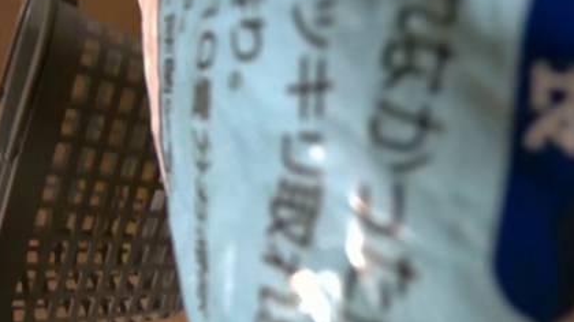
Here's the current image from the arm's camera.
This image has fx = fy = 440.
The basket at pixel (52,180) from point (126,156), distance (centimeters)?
7.5

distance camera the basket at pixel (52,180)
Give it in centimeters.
47.0

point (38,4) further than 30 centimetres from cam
Yes

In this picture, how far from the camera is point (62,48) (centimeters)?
43.9

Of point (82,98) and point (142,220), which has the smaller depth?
point (82,98)

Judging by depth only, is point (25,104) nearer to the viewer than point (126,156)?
Yes

